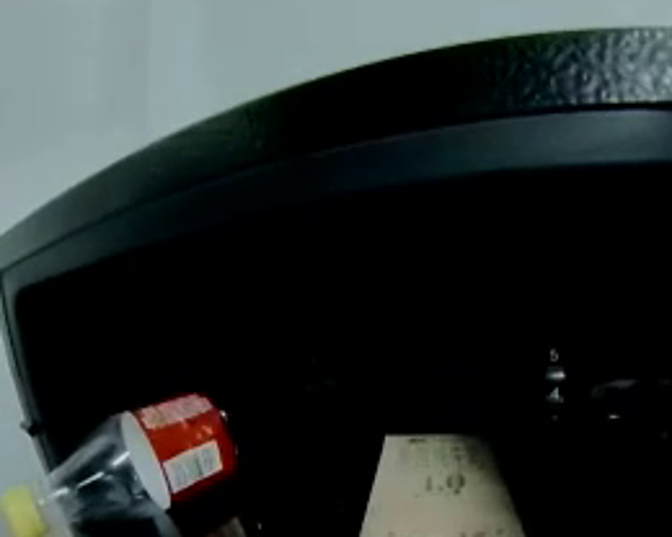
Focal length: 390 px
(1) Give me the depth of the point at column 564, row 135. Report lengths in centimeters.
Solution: approximately 7.4 centimeters
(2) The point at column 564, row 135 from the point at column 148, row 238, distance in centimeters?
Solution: approximately 12.8 centimeters
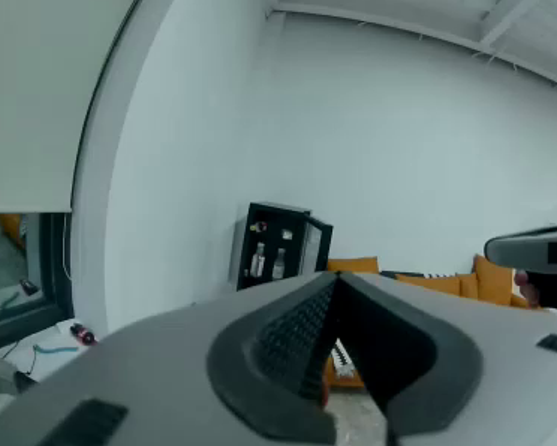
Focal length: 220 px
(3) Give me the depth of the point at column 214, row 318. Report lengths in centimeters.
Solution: approximately 8.4 centimeters
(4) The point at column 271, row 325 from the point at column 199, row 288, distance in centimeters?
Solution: approximately 182.3 centimeters
